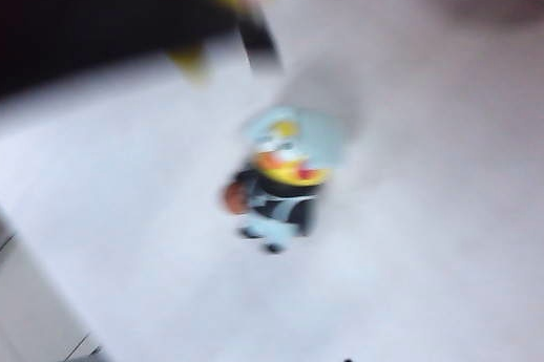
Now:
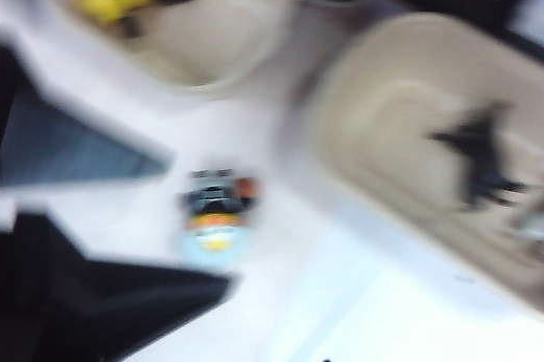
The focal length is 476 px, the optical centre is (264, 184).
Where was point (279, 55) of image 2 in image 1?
out of view
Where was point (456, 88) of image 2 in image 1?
out of view
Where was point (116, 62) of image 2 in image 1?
out of view
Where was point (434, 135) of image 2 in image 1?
out of view
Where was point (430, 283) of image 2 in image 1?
out of view
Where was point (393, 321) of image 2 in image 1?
out of view
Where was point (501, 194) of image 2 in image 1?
out of view
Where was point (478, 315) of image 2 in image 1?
out of view
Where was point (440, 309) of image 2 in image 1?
out of view
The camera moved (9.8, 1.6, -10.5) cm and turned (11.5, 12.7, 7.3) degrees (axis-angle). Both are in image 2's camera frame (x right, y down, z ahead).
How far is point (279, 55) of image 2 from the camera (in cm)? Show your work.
Match in image 1: out of view, so can't triangulate
Depth: about 32.9 cm
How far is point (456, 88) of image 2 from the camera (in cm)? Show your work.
Match in image 1: out of view, so can't triangulate
Depth: about 29.2 cm
